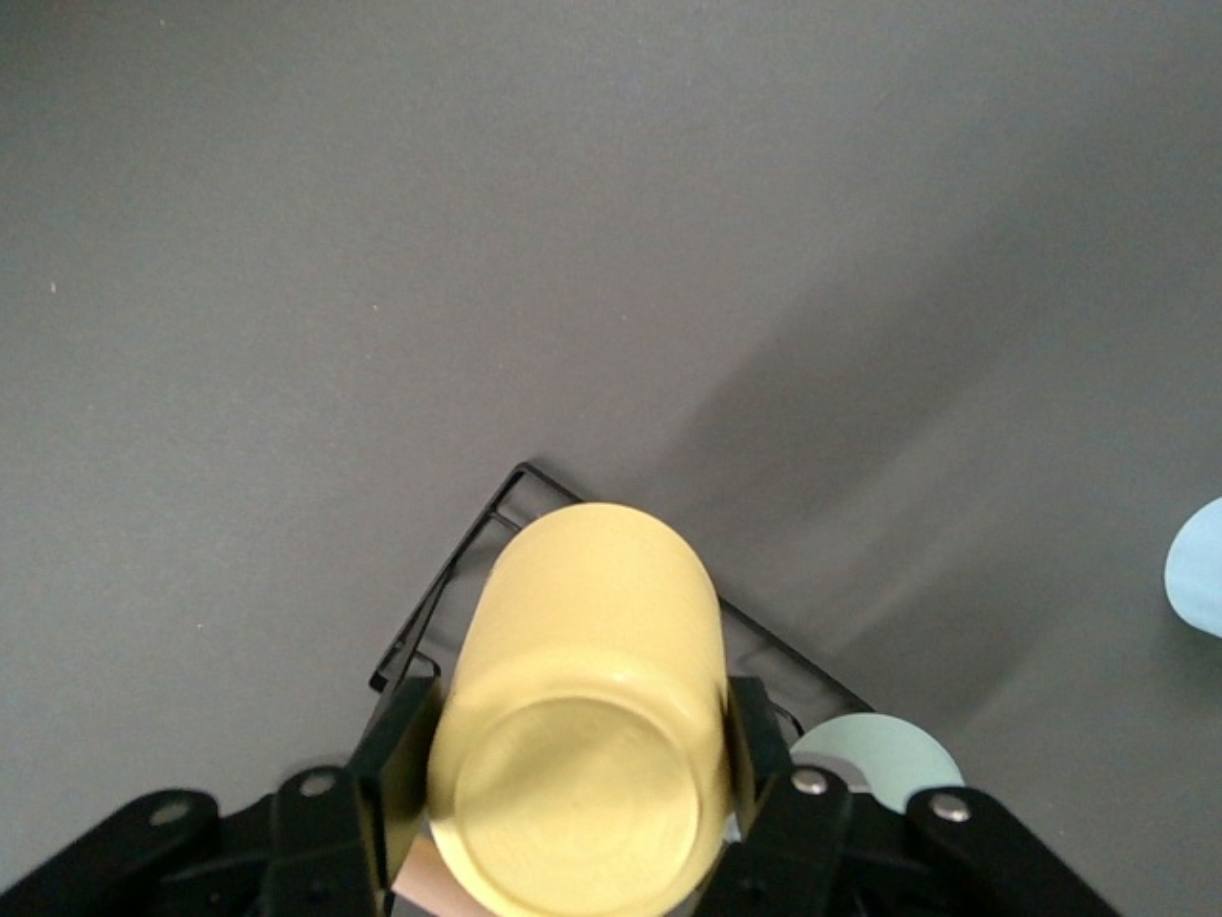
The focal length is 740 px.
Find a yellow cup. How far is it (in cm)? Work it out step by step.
Position in the image: (590, 591)
Endpoints: (443, 709), (726, 709)
Size in the image = 726 - 443 = 283 px
Actual size: about 5.4 cm
Distance = focal length * actual size / size in the image = 740 * 5.4 / 283 = 14.1 cm
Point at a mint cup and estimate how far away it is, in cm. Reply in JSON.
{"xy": [869, 749], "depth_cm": 27.7}
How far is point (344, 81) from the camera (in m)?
0.30
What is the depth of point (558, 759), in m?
0.13
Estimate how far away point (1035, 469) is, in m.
0.36
